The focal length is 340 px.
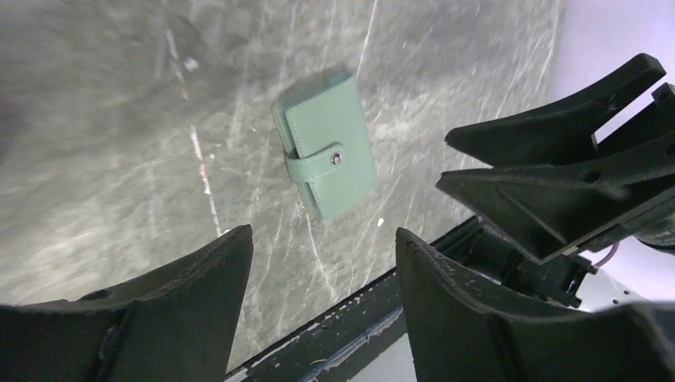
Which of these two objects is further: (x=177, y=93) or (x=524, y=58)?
(x=524, y=58)

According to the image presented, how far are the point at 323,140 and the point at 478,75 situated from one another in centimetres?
26.2

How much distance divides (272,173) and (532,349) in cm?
24.2

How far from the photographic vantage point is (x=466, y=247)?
511 millimetres

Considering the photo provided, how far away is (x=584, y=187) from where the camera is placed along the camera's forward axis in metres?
0.173

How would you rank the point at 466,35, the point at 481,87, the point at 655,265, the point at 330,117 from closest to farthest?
the point at 330,117 → the point at 466,35 → the point at 481,87 → the point at 655,265

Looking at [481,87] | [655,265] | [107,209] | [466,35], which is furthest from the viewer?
[655,265]

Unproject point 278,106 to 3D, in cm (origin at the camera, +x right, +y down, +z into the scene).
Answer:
(-4.4, -6.6, 26.1)

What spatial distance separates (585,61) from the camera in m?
0.578

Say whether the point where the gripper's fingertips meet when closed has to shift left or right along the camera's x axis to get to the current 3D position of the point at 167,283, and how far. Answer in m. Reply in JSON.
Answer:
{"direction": "left", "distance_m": 0.036}

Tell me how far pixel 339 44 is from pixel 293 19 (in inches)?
1.84

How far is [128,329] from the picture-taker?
61mm

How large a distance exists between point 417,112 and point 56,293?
1.105 ft

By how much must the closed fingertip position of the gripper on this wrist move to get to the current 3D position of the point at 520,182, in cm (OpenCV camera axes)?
(11.1, -2.4, 4.6)

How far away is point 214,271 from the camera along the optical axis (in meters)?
0.103

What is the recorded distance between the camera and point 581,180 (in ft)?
0.571

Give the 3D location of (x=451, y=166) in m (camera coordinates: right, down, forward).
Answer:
(0.149, -0.034, 0.445)

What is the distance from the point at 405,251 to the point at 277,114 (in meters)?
0.174

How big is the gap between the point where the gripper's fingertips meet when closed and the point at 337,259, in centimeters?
21.1

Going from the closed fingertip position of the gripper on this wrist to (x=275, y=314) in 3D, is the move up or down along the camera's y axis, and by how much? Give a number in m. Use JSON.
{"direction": "down", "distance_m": 0.096}

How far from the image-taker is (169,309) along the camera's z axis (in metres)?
0.077

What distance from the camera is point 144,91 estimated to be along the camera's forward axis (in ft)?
0.663

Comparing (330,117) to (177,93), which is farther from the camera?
(330,117)

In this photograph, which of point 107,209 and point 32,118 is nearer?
point 32,118

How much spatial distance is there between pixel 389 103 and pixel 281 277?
196 millimetres

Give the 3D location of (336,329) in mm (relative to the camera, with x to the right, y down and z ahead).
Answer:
(0, 153, 384)

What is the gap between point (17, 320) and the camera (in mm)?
42
